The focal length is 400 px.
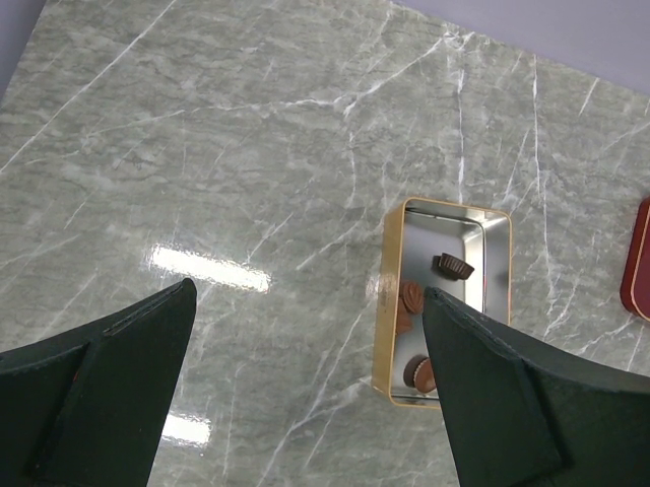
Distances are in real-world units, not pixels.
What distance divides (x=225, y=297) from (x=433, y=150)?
274 millimetres

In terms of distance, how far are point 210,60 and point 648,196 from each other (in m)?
0.534

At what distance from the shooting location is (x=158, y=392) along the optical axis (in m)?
0.118

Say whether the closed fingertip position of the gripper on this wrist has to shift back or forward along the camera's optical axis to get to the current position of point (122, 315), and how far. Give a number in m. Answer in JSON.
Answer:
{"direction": "back", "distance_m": 0.041}

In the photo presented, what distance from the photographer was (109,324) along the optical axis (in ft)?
0.330

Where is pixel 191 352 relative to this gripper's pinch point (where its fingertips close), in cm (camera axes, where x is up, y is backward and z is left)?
(-8.0, -21.6, 11.6)

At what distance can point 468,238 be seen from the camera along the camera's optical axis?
43.4 centimetres

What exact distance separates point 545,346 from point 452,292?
342 millimetres

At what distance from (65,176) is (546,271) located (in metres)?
0.510

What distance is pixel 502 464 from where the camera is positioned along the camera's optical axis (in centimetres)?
8.3

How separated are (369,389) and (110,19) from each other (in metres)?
0.455

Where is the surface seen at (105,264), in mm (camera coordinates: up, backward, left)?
(-17, -364, 201)

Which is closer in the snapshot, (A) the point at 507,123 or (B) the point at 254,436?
(B) the point at 254,436

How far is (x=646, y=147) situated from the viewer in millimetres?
501

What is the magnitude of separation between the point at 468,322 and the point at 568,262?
1.390 ft

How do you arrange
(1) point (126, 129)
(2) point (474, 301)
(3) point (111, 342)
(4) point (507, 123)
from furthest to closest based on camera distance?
(4) point (507, 123), (2) point (474, 301), (1) point (126, 129), (3) point (111, 342)

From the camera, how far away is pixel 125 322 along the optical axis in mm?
102

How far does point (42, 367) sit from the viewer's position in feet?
0.232

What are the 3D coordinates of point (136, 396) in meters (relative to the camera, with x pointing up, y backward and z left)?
(-0.040, -0.104, 0.049)

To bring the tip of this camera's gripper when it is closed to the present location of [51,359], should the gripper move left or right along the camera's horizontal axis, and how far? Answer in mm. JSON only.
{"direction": "left", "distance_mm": 47}

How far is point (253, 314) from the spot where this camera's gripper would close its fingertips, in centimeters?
24.4

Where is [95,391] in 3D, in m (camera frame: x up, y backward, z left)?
(-0.032, -0.085, 0.049)

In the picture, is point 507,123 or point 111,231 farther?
point 507,123

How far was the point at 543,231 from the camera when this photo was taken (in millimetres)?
454

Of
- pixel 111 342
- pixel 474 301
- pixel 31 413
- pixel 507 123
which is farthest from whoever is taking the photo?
pixel 507 123

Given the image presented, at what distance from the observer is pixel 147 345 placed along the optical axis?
0.360 feet
